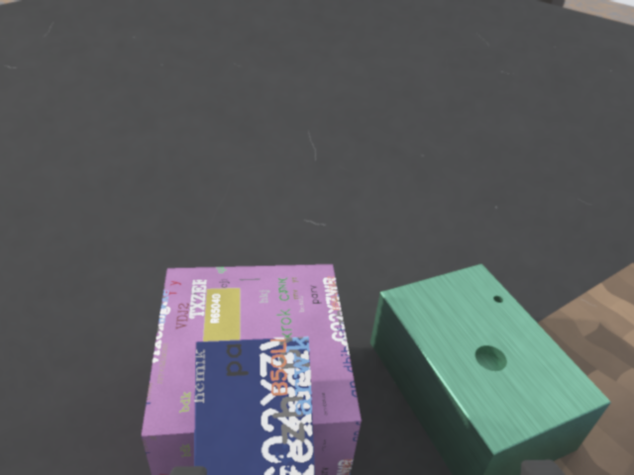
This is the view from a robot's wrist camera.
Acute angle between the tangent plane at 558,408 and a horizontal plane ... 0 degrees
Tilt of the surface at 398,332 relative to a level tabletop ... 90 degrees
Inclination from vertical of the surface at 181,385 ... 90 degrees
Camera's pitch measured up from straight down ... 50 degrees
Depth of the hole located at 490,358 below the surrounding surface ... 0.6cm
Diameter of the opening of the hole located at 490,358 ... 1.5cm
